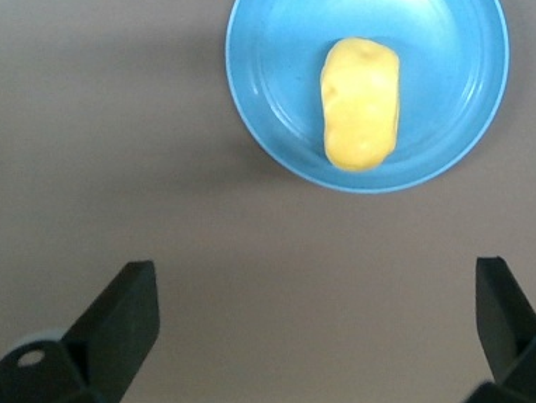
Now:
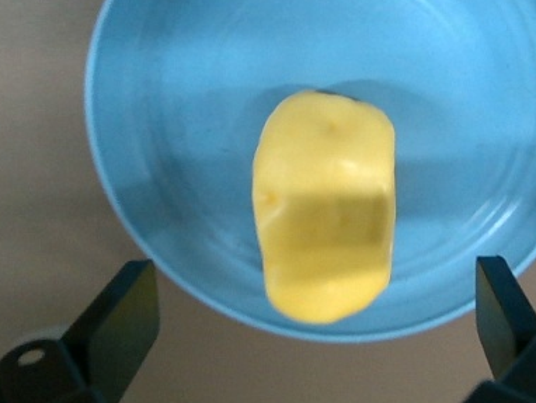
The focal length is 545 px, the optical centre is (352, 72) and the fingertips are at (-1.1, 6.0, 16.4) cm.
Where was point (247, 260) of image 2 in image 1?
[310, 148]
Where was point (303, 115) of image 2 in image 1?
[349, 47]
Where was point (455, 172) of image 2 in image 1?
[435, 93]
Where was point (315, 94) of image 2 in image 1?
[355, 38]
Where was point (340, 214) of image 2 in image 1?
[368, 101]
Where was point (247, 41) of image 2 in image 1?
[316, 13]
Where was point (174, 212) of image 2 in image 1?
[271, 115]
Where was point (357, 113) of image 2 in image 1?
[378, 48]
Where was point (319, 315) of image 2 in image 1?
[354, 161]
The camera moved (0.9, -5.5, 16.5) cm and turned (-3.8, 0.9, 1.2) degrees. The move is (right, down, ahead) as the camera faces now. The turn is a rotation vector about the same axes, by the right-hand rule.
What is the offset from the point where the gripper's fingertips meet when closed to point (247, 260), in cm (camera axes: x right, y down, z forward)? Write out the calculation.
In image 1: (310, 148)
Lens distortion: small
With the camera's turn undone = (310, 148) rotated by (3.8, -0.9, -1.2) degrees = (303, 112)
Shift in y = 112 - 260 = -148 px
Pixels from centre = 112 - 72 = 40 px
Depth = (focal length × move down - pixels from centre × move ahead) / shift = (545 × (-5.5) - 40 × 16.5) / (-148) = (-2997.5 - 660) / (-148) = -3657.5 / (-148) = 24.7 cm
Right of the camera = (x - centre x) × depth / focal length = (247 - 352) × 24.7 / 545 = -4.8 cm
Down from the camera = (y - centre y) × depth / focal length = (260 - 72) × 24.7 / 545 = 8.5 cm
From the fingertips = (right, down, depth) - fingertips = (-4.8, 8.5, 24.7) - (-1.1, 6.0, 16.4) = (-3.7, 2.5, 8.3) cm
Would the fingertips close on that exact spot? no
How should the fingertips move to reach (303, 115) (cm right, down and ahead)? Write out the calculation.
In image 1: (349, 47)
Lens distortion: small
With the camera's turn undone = (349, 47) rotated by (3.8, -0.9, -1.2) degrees = (339, 11)
Shift in y = 11 - 115 = -104 px
Pixels from centre = 11 - 72 = -61 px
Depth = (focal length × move down - pixels from centre × move ahead) / shift = (545 × (-5.5) - (-61) × 16.5) / (-104) = (-2997.5 - (-1006.5)) / (-104) = -1991 / (-104) = 19.1 cm
Right of the camera = (x - centre x) × depth / focal length = (303 - 352) × 19.1 / 545 = -1.7 cm
Down from the camera = (y - centre y) × depth / focal length = (115 - 72) × 19.1 / 545 = 1.5 cm
From the fingertips = (right, down, depth) - fingertips = (-1.7, 1.5, 19.1) - (-1.1, 6.0, 16.4) = (-0.6, -4.5, 2.7) cm
Would the fingertips close on that exact spot? no
